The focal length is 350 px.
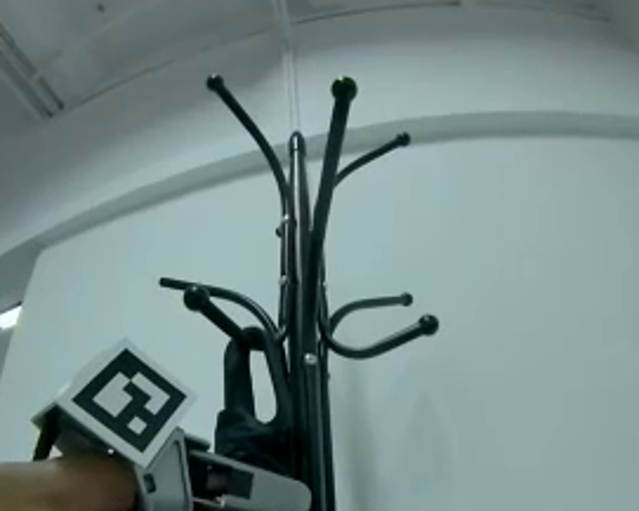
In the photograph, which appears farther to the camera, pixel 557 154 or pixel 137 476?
pixel 557 154

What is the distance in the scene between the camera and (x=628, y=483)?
41.1 centimetres

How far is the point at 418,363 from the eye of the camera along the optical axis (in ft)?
2.14

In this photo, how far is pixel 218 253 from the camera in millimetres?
978

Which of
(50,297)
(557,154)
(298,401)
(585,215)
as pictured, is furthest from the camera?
(50,297)

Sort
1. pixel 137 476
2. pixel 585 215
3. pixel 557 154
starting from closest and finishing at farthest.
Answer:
pixel 137 476 → pixel 585 215 → pixel 557 154

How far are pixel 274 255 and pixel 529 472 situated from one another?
73.6 cm

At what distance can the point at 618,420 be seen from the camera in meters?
0.49

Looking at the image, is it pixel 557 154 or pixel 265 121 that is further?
pixel 265 121

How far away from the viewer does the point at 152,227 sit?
115.8 cm

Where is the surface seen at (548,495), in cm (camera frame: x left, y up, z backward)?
(-39.4, -36.8, -43.7)

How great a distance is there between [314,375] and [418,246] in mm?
577

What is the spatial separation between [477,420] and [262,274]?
23.07 inches

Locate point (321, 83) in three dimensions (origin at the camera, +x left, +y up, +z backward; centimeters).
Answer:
(-0.9, 66.7, -141.8)

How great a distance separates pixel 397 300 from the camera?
55.6cm

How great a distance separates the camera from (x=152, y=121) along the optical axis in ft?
5.45

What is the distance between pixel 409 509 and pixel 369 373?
0.27 metres

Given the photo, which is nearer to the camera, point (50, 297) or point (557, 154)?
point (557, 154)

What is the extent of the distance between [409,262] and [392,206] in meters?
0.20

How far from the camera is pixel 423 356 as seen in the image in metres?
0.66

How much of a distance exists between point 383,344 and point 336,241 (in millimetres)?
574

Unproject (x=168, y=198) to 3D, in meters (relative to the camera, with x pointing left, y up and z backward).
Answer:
(0.514, 0.214, -1.235)

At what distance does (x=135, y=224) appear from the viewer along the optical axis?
3.930 ft
